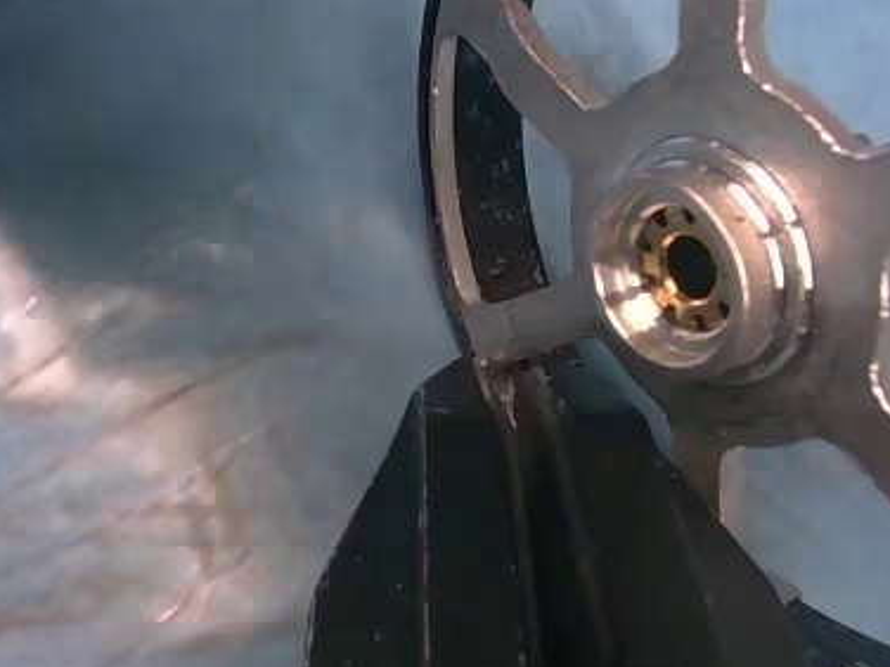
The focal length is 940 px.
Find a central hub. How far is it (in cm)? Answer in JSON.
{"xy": [697, 240], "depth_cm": 7.4}
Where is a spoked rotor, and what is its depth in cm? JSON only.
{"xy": [744, 223], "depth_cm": 6.9}
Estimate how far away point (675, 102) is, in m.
0.076
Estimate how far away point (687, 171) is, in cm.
7.3
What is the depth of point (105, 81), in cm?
11.8
